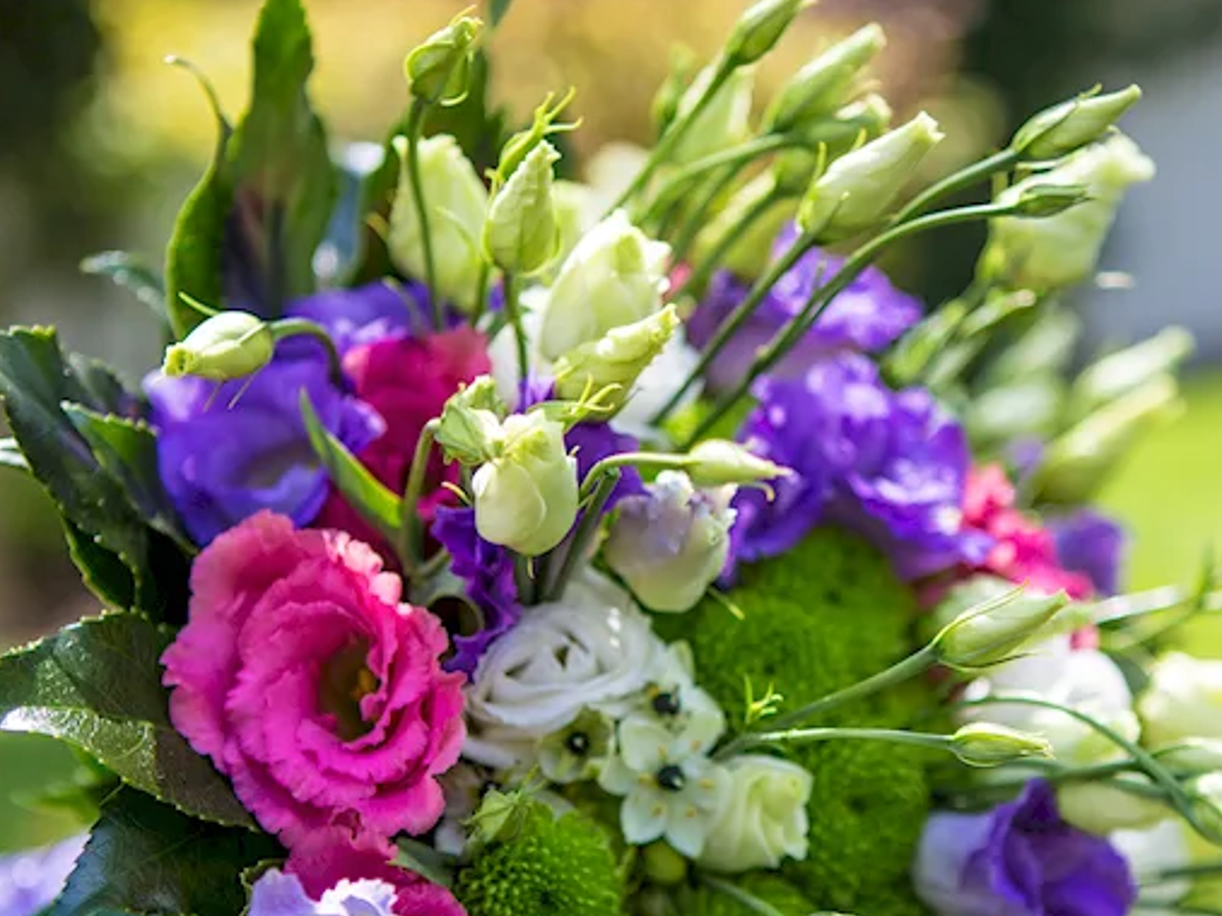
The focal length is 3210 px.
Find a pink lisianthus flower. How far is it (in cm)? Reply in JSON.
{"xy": [314, 683], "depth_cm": 61.4}
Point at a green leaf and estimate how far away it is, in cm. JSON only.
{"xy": [278, 153], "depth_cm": 67.4}
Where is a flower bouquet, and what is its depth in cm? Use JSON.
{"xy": [680, 721], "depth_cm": 63.0}
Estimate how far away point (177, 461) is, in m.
0.633
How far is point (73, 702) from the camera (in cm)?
60.5
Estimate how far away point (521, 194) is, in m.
0.593
